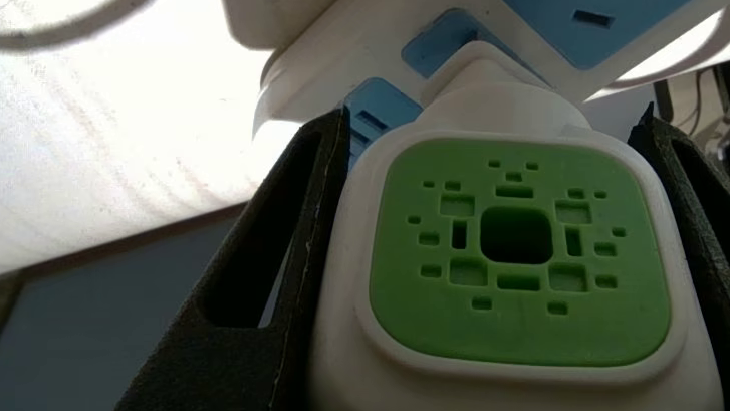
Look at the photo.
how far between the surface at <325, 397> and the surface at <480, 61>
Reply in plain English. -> ~76 millimeters
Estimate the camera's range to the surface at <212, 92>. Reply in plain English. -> Maybe 201 millimeters.
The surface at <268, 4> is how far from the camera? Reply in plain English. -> 173 millimeters from the camera.
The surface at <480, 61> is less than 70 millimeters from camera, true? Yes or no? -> No.
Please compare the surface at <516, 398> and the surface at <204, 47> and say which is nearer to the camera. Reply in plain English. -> That would be the surface at <516, 398>.
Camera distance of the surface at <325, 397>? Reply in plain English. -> I'd say 75 millimeters.
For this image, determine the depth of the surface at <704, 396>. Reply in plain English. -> 68 millimeters or so.
